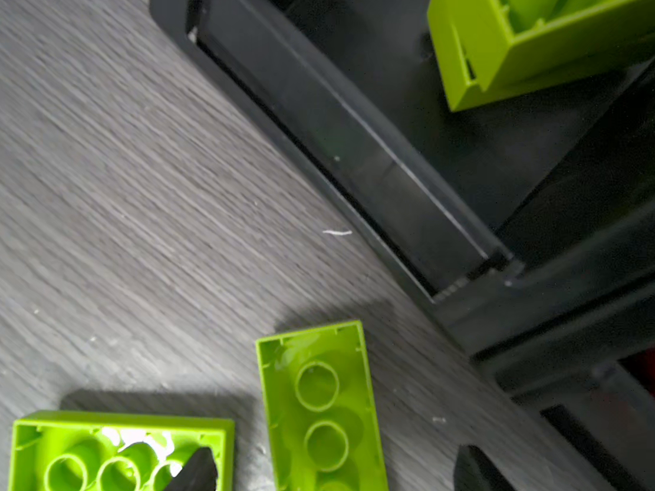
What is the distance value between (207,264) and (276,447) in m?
0.06

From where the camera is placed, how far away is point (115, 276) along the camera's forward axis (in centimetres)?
13.6

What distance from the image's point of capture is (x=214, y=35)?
0.10m

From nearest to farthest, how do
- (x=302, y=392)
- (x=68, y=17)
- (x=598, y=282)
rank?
1. (x=598, y=282)
2. (x=302, y=392)
3. (x=68, y=17)

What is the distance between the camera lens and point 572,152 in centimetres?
11.9

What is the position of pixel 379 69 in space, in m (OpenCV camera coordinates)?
(0.017, -0.055, 0.131)

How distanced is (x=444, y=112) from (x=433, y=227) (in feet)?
0.18

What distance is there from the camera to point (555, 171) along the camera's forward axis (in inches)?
4.76

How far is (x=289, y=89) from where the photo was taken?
9.5cm

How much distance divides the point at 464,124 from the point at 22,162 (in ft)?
0.50

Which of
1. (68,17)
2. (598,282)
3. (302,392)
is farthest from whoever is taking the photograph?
(68,17)

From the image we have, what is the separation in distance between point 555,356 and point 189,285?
0.352 ft

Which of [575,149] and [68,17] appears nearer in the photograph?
[575,149]

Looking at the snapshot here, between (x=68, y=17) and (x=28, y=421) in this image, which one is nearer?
(x=28, y=421)

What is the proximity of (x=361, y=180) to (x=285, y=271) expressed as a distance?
0.159 feet

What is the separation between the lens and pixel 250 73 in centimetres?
9.9

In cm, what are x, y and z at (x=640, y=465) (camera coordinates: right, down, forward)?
(6.7, 4.4, 8.3)

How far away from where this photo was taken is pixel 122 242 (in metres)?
0.14

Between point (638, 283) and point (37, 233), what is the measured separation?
0.554ft

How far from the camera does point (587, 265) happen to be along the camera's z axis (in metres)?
0.07

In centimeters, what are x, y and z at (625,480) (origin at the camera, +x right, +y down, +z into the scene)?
(6.7, 4.9, 8.7)

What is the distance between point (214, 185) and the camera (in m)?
0.14
